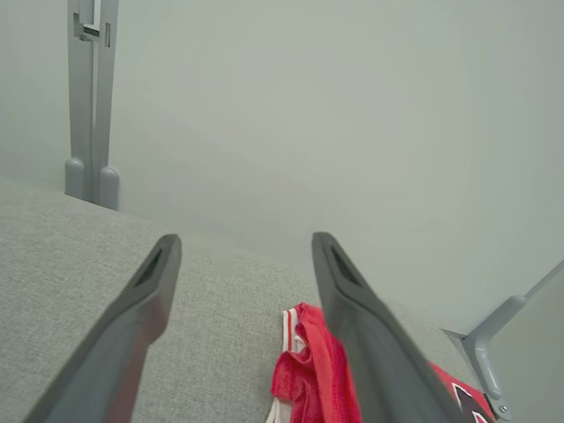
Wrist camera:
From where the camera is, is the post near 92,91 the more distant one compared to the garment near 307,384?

yes

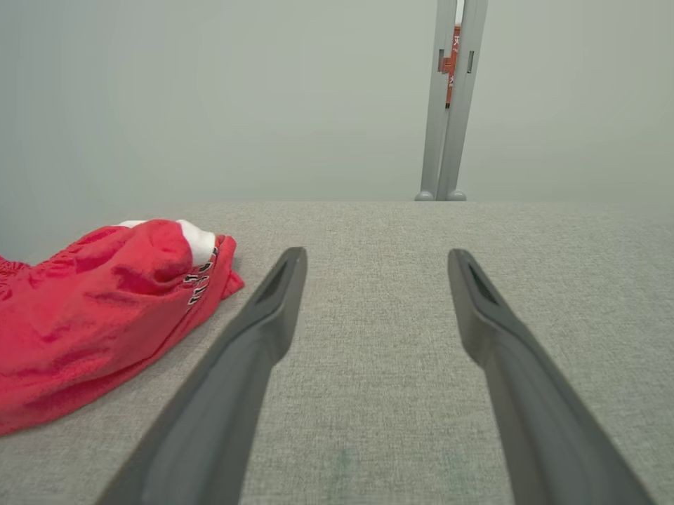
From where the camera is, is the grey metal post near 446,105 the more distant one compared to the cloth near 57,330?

yes

